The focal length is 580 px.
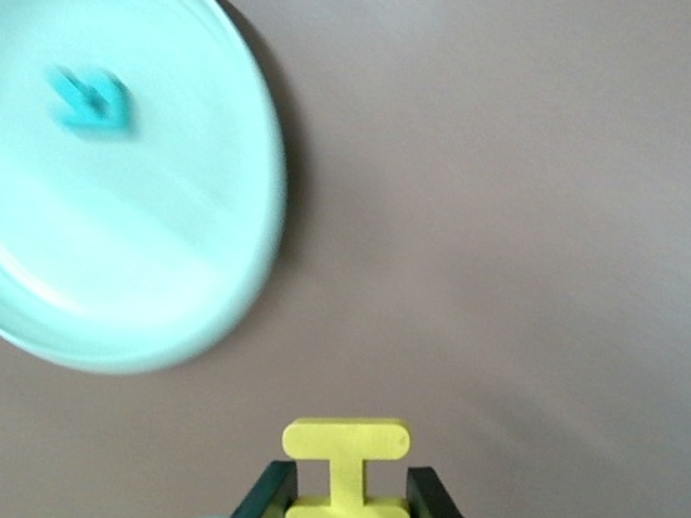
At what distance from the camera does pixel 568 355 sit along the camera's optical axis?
0.863 ft

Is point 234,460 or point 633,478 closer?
point 633,478

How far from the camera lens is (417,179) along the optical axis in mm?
261

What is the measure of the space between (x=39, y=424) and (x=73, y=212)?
13.5cm

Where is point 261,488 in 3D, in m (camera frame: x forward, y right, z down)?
(0.145, -0.021, 0.059)

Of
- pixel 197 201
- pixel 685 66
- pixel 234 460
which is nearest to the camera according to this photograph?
pixel 685 66

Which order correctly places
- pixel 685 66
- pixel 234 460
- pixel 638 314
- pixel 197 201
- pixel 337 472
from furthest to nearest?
pixel 234 460 > pixel 197 201 > pixel 638 314 > pixel 685 66 > pixel 337 472

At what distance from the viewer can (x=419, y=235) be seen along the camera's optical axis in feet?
0.874

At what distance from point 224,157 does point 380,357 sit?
0.121 meters

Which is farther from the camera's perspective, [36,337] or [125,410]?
[125,410]

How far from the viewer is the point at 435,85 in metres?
0.250

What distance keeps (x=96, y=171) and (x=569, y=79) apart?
0.223 meters

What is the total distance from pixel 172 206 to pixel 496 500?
8.72 inches

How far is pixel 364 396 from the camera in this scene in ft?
0.957

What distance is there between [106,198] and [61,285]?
0.054m

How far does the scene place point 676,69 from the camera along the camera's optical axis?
22.8 cm

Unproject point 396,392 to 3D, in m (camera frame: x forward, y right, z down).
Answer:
(0.287, 0.026, 0.067)

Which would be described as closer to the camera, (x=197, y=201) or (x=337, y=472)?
(x=337, y=472)

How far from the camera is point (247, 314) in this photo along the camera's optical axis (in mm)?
295

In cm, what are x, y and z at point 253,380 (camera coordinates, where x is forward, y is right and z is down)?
(30.4, -4.8, 6.4)

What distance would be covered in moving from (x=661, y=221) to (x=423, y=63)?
123 millimetres

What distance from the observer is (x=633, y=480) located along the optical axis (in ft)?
0.884

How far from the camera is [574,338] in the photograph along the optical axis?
261 millimetres
